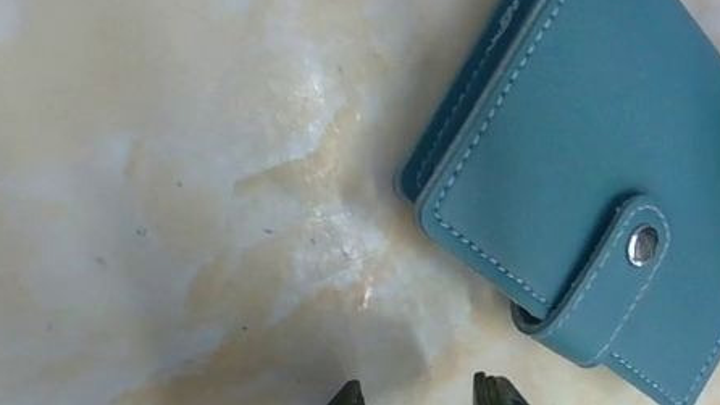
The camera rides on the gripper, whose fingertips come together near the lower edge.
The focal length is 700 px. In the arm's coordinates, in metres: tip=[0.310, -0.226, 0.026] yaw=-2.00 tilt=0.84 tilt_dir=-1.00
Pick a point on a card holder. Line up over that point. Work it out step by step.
Card holder: pixel (604, 181)
Going straight down, the gripper lands at: (401, 379)
Gap right in the picture ≈ 0.039 m
Gap up in the picture ≈ 0.045 m
Picture right, in the arm's axes = (cos(yaw), sin(yaw)) = (cos(-2.00), sin(-2.00)) = (-0.416, -0.909)
Picture up, in the arm's axes = (-sin(yaw), cos(yaw)) = (0.909, -0.416)
Move = gap right × picture right + gap up × picture up = 0.039 × (-0.416, -0.909) + 0.045 × (0.909, -0.416) = (0.025, -0.054) m
Target = tip + move = (0.310, -0.226) + (0.025, -0.054) = (0.335, -0.280) m
Length of the move = √(0.025² + (-0.054)²) = 0.060 m
Lined up already (within 0.02 m)? 0.060 ≥ 0.02, so no
